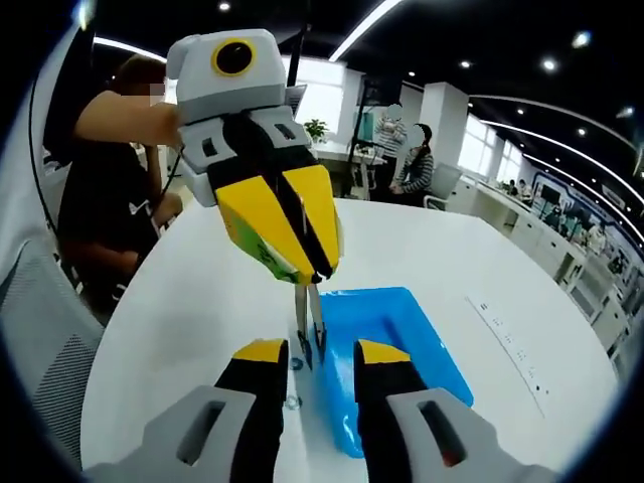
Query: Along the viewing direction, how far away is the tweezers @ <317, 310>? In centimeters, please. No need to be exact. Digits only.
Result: 11
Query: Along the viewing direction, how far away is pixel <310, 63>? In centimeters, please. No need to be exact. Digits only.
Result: 298
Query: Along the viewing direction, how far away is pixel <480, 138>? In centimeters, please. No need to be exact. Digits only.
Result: 373
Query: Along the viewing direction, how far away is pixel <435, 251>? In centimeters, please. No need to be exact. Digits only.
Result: 46
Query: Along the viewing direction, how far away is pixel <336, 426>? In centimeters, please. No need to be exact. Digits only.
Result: 13
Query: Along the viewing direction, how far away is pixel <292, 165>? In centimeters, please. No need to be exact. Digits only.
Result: 9
